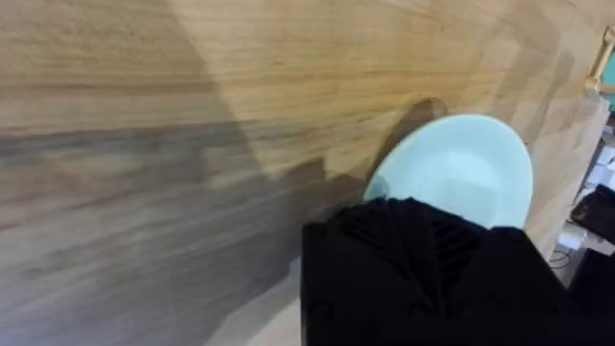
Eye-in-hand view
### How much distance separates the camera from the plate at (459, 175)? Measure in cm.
I'd estimate 20.3 centimeters.

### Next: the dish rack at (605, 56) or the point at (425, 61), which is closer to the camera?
Looks like the point at (425, 61).

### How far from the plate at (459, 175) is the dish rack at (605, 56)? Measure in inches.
About 20.9 inches, straight-line.

